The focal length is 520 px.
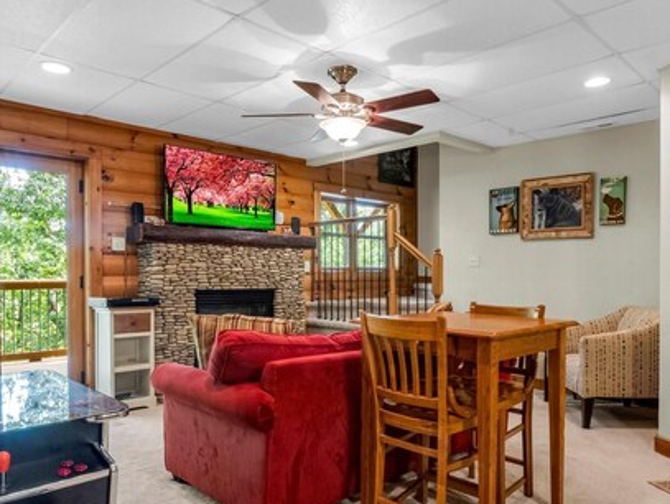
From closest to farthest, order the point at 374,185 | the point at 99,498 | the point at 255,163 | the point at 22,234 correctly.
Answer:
the point at 99,498 < the point at 22,234 < the point at 255,163 < the point at 374,185

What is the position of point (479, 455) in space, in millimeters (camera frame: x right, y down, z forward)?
(606, 851, 2112)

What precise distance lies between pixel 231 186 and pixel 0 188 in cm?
210

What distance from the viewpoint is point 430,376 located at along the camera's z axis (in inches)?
83.0

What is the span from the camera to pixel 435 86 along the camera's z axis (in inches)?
160

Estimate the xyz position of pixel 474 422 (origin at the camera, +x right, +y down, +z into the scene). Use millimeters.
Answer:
(612, 747, 2221)

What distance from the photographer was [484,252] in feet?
19.8

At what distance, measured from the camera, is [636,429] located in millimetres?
3925

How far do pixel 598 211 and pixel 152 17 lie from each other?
14.0ft

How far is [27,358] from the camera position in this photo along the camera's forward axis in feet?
17.5

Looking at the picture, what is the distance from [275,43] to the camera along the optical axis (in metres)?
3.35

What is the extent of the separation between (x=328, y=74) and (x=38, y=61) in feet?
6.44

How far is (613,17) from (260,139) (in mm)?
3562

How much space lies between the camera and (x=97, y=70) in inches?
151

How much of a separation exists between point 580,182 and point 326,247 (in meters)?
3.23

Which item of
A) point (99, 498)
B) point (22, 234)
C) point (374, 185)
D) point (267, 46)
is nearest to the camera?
point (99, 498)

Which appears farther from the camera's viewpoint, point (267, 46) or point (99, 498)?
point (267, 46)

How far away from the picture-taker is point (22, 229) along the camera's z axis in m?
4.75

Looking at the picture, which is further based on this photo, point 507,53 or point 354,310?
point 354,310

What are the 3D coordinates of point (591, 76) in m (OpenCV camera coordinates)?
(1.86, -1.26, 3.83)

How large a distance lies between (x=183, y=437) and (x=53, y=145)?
3238mm

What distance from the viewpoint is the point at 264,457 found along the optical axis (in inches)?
89.4
